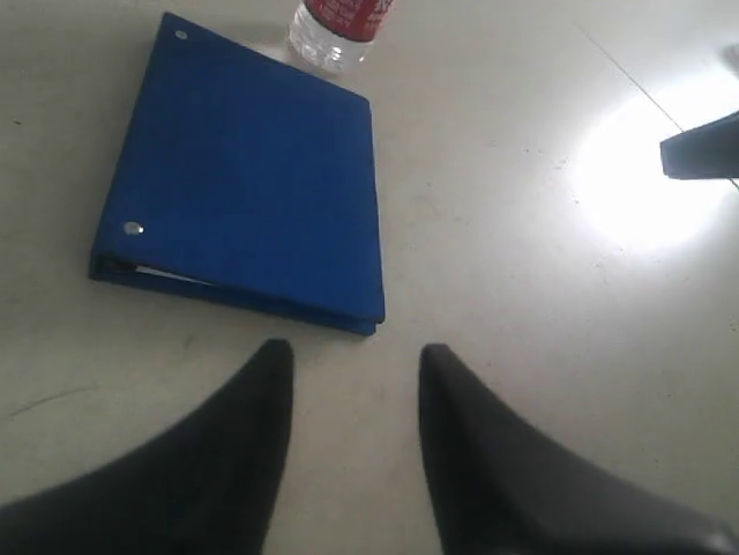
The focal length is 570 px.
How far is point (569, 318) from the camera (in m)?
0.41
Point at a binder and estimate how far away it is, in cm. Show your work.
Position in the image: (243, 201)
Opposite edges: (124, 144), (375, 196)
Apparent size = √((375 - 124)² + (196 - 144)²) = 256 px
Actual size ≈ 14.3 cm
Distance = focal length · actual size / apparent size = 570 · 14.3 / 256 = 31.8 cm
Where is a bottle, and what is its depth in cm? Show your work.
Position in the image: (331, 31)
Opposite edges: (289, 37), (374, 37)
Apparent size = 374 - 289 = 85 px
Actual size ≈ 6.5 cm
Distance = focal length · actual size / apparent size = 570 · 6.5 / 85 = 43.6 cm
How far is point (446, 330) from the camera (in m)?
0.35
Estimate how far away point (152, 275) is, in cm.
26.4
